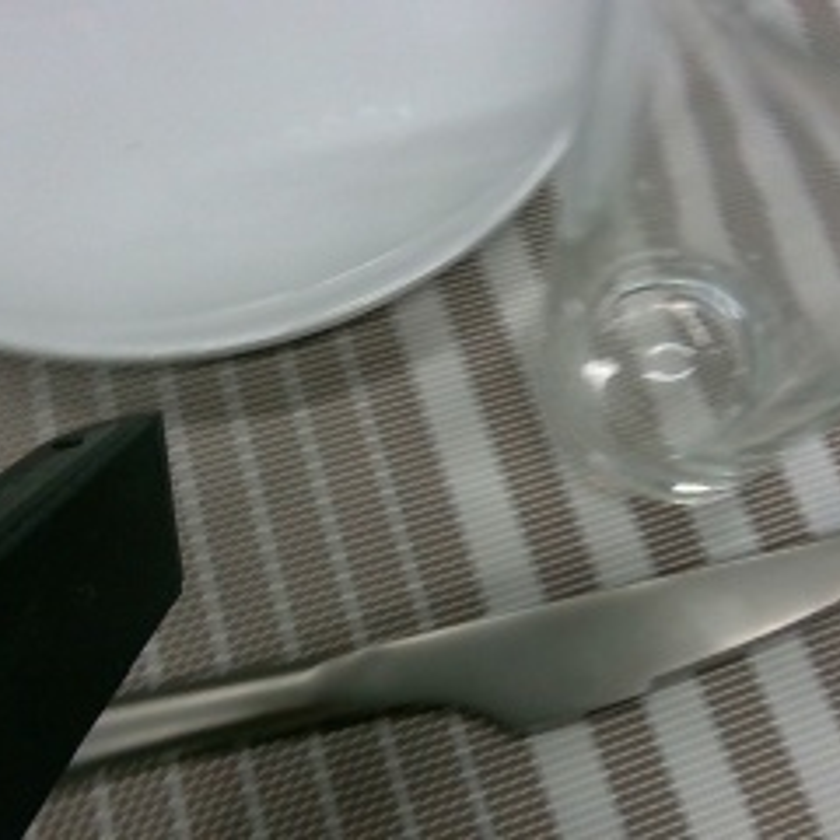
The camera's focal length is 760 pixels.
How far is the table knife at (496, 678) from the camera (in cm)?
13.6
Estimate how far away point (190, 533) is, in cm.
15.0
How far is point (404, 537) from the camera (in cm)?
15.2
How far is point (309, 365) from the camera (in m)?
0.163
